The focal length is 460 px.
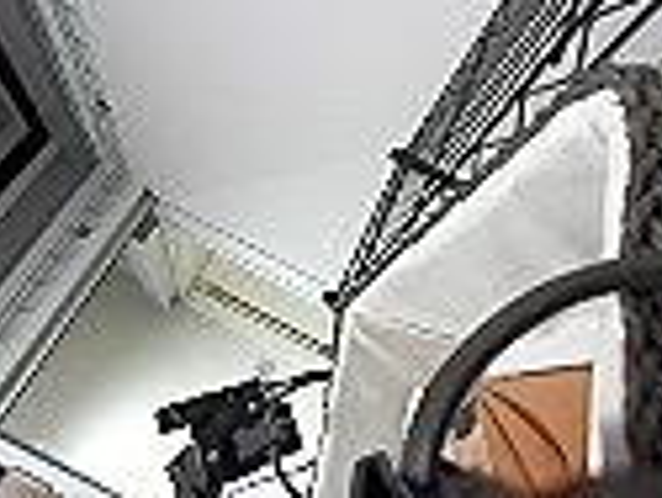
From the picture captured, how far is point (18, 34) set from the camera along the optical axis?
1.118 m

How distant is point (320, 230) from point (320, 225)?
1.38 inches

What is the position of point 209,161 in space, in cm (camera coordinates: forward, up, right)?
(130.2, 24.6, -34.3)

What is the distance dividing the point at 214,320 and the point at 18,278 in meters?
1.582

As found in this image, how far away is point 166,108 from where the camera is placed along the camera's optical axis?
1170 millimetres

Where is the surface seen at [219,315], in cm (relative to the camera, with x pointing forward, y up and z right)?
(289.4, -41.6, -69.9)

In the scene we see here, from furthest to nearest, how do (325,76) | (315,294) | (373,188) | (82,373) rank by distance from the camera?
(82,373)
(315,294)
(373,188)
(325,76)

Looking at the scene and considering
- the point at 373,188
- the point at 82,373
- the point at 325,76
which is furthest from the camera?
the point at 82,373

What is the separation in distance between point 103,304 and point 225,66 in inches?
93.65

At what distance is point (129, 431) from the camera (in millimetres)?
2663

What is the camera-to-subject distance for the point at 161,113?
119.8 cm

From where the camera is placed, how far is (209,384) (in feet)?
9.346

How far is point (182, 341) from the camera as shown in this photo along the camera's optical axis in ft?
9.426

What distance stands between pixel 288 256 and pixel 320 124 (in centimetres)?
70.7

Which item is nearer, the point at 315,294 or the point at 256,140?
the point at 256,140

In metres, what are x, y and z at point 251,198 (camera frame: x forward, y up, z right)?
(1.372, 0.149, -0.236)

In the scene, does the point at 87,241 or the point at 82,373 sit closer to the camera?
the point at 87,241

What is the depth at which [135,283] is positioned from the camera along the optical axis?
2.931 m

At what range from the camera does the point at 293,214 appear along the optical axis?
1344 mm

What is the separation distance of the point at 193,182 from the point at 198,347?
170.0 centimetres

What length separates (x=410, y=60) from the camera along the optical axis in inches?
29.63

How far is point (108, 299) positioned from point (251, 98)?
2335 millimetres

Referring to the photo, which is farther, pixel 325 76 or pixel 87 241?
pixel 87 241
